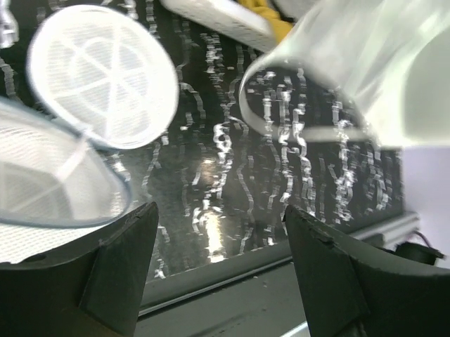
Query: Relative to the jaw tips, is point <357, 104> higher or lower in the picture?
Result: higher
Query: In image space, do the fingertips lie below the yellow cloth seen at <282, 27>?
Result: yes
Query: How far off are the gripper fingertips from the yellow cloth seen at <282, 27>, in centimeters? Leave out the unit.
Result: 26
